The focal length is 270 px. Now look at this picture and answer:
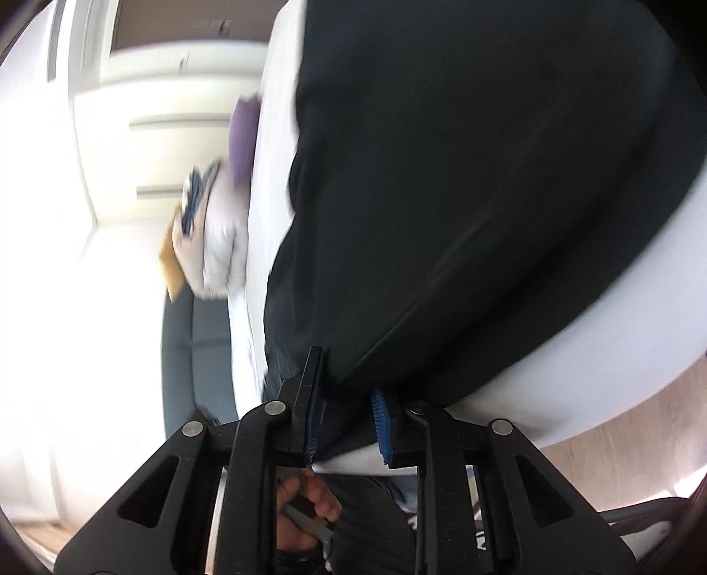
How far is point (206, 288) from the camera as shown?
4.565 feet

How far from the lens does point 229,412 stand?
55.09 inches

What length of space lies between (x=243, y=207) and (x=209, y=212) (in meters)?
0.170

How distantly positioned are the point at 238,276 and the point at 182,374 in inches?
31.18

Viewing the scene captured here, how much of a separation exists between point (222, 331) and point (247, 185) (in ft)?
3.314

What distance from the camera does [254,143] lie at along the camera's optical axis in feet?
3.307

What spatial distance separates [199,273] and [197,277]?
3.7cm

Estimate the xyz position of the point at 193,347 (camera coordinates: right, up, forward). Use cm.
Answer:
(-98.3, -42.8, 157.0)

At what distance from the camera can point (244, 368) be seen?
1.292 metres

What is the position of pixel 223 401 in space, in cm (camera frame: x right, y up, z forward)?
(-72.5, -72.4, 143.0)

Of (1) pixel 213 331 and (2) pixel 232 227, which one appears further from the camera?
(1) pixel 213 331

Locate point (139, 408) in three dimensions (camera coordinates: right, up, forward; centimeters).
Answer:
(-136.2, -84.6, 129.7)

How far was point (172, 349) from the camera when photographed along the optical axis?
1.530 meters

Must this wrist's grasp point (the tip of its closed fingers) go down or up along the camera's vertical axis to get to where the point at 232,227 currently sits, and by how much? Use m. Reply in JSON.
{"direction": "up", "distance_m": 0.280}

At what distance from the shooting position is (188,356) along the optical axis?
1530mm

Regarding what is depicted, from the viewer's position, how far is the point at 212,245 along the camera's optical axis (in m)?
1.152

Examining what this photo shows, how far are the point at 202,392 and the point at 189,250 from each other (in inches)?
35.44

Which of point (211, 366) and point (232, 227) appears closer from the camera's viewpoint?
point (232, 227)

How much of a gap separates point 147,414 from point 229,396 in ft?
2.120

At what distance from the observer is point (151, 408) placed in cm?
132.7

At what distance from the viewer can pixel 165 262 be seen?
44.88 inches

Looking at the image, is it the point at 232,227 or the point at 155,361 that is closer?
the point at 232,227

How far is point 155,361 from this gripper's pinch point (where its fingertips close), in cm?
197.7

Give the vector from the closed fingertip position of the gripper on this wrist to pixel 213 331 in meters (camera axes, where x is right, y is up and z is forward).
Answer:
(-0.867, -0.285, 1.535)
